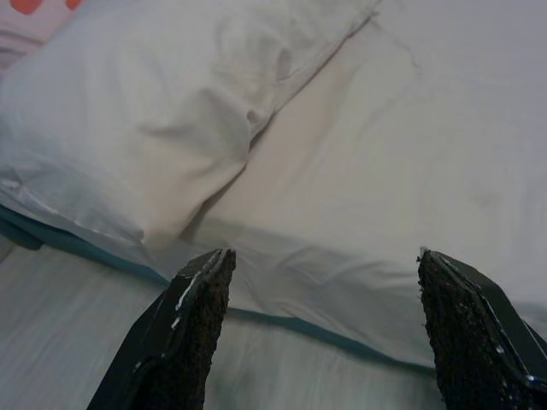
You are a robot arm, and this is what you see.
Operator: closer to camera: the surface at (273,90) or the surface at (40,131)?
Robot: the surface at (40,131)
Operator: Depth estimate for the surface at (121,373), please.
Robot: 6.4 centimetres
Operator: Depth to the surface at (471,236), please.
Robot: 40.9 centimetres
